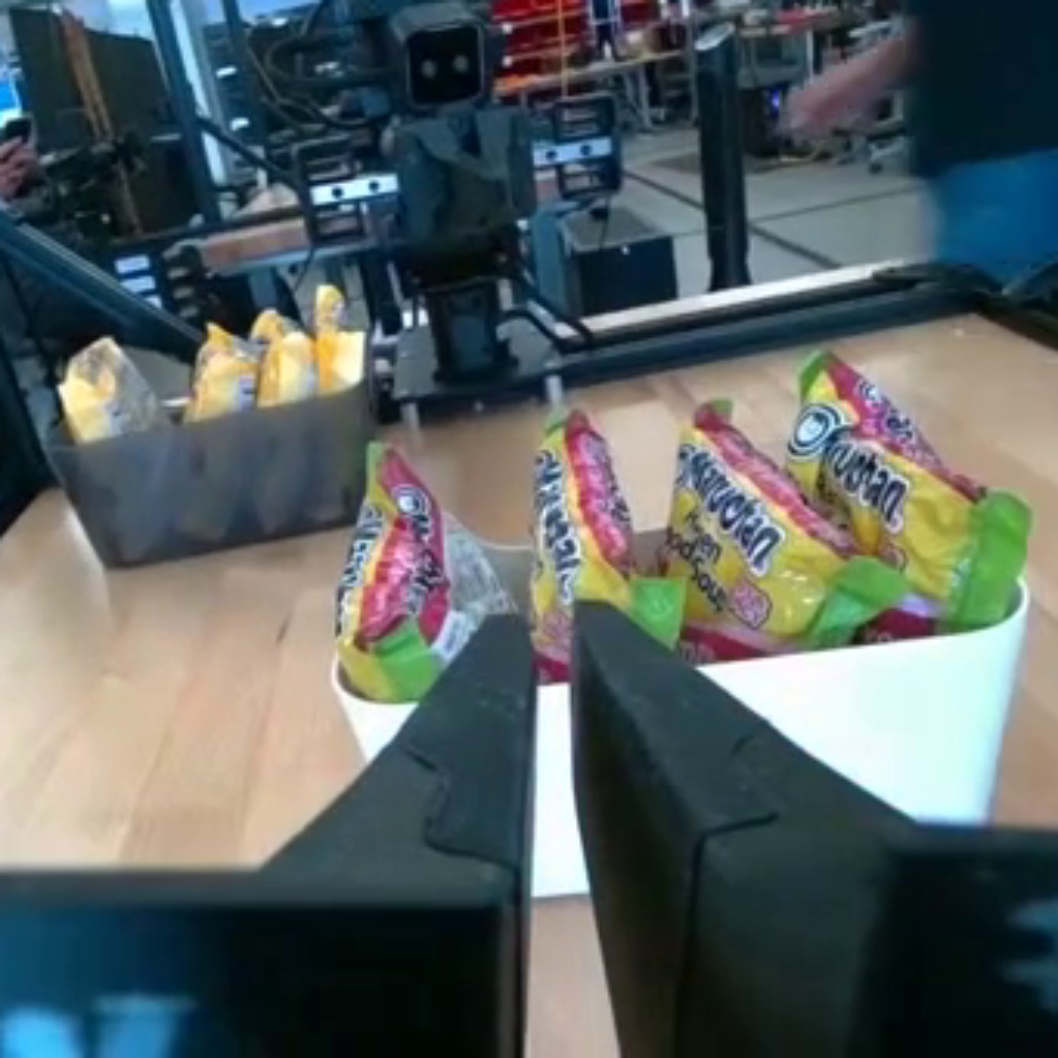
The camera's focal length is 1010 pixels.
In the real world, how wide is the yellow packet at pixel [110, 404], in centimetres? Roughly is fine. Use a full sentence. The yellow packet at pixel [110, 404] is approximately 5 cm in width.
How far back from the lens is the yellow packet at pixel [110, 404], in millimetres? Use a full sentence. From the lens, the yellow packet at pixel [110, 404] is about 582 mm away.
